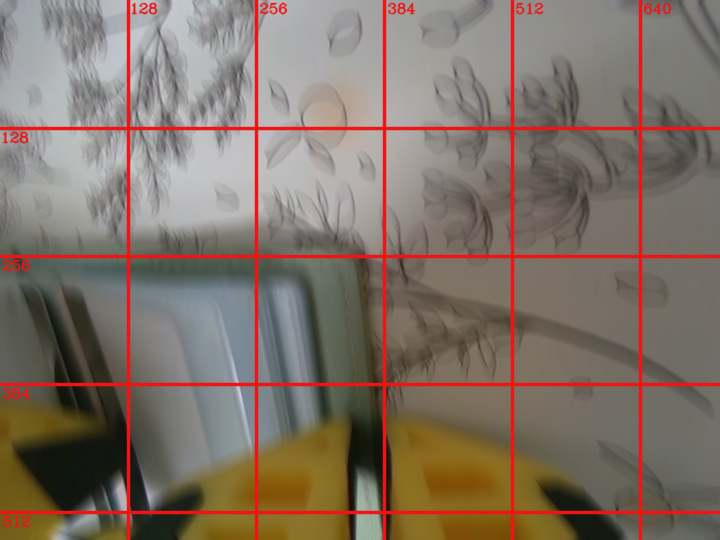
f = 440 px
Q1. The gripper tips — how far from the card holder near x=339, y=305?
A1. 3.1 centimeters.

